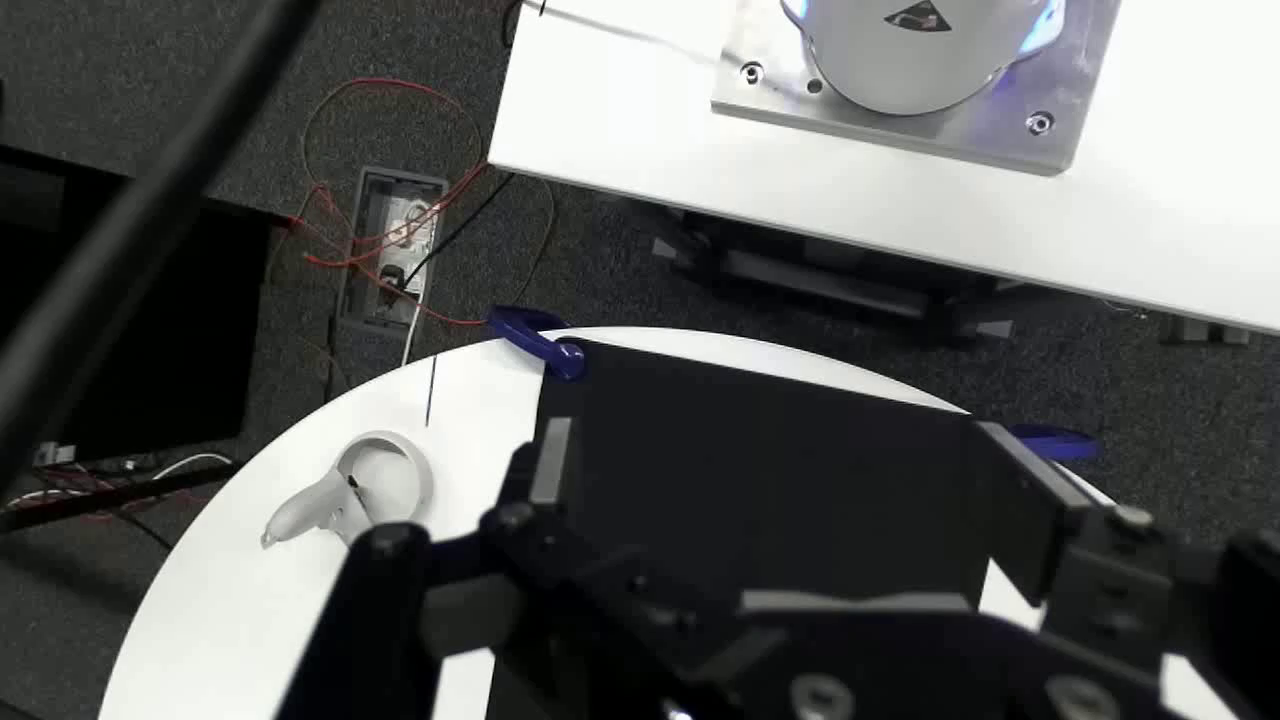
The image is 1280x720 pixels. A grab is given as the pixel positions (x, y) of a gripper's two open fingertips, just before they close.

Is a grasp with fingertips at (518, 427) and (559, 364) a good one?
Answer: No

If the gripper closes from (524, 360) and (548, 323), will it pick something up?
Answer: Yes

